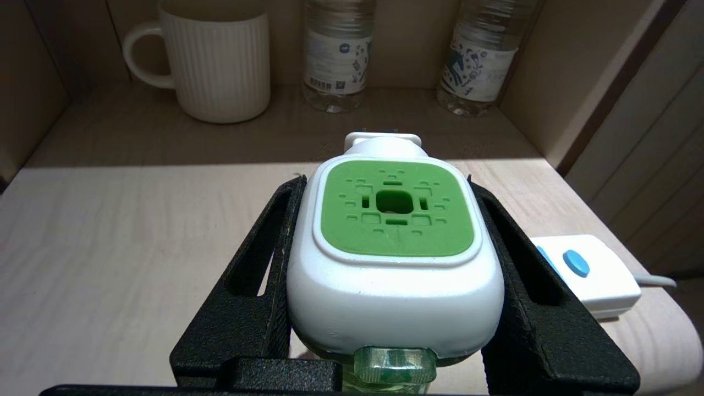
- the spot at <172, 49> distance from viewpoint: 11.9 inches
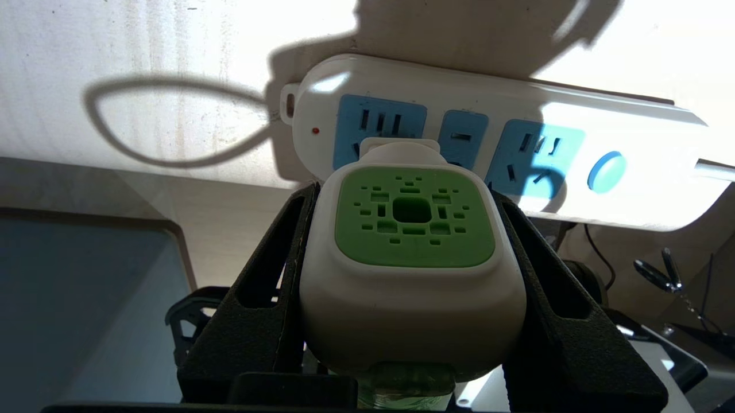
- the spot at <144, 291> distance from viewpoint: 42.5 inches
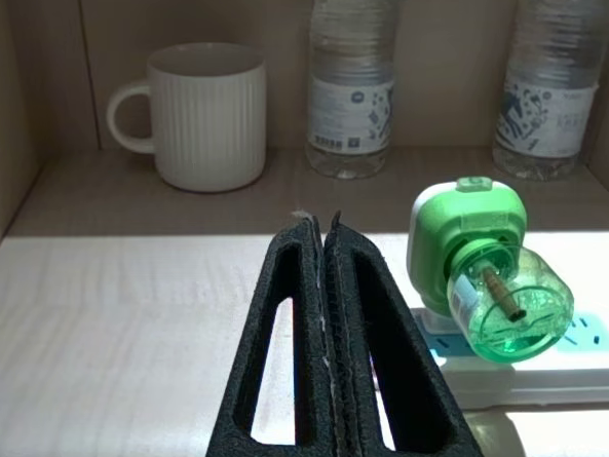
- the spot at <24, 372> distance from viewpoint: 13.9 inches
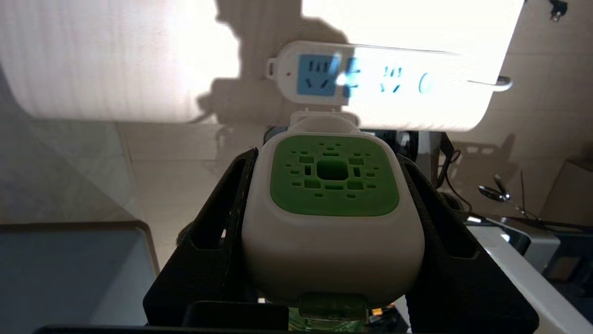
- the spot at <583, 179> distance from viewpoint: 47.5 inches
